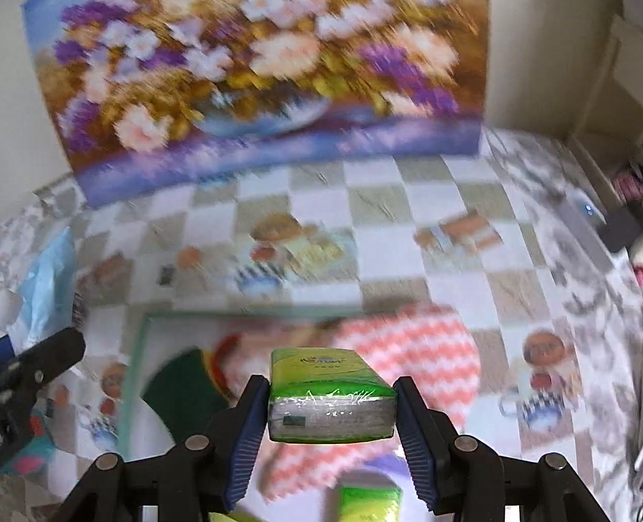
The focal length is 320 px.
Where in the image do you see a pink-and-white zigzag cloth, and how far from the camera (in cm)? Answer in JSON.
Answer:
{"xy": [419, 348], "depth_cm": 21.6}

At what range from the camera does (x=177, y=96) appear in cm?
32.1

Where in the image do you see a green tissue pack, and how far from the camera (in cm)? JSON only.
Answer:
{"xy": [329, 397], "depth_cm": 10.1}

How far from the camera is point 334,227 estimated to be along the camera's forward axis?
13.26 inches

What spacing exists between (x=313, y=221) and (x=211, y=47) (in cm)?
24.2

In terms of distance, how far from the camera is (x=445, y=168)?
14.62 inches

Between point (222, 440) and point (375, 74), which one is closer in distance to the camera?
point (222, 440)

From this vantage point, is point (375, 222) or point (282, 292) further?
point (375, 222)

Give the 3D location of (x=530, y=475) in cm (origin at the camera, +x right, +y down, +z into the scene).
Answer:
(5.7, 5.6, 5.6)

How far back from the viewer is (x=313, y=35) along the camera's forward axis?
28.5 cm

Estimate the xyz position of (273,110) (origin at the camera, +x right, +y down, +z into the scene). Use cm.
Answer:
(-5.7, -18.2, 34.6)

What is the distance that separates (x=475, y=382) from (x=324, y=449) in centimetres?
12.4

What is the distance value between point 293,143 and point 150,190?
218 millimetres

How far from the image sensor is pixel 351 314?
0.28 m

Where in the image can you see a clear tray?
[139,348]

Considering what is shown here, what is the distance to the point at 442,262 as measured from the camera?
30.5 cm

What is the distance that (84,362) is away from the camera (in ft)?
0.93

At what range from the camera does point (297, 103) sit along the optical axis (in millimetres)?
341

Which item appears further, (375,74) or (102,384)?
(375,74)

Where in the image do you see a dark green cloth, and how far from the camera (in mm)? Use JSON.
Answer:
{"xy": [190, 389], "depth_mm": 230}

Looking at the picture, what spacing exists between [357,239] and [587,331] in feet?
0.92
